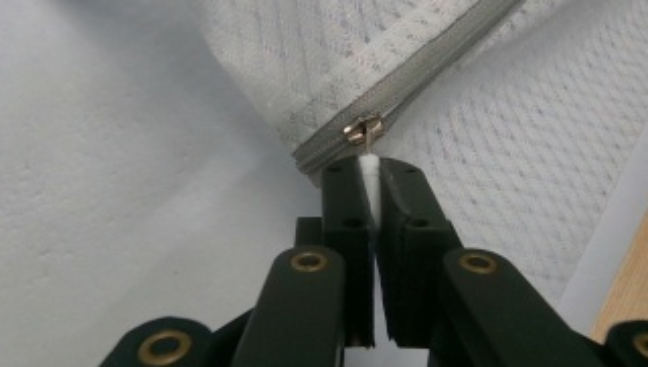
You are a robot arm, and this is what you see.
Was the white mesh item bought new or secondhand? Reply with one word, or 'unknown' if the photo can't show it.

Unknown

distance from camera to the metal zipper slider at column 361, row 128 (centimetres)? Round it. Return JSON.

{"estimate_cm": 13}

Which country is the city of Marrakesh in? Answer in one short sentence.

Marrakesh is in Morocco.

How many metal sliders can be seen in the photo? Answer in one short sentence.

There is one metal slider.

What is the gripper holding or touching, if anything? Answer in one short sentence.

It is holding a small white pull tab between its jaws.

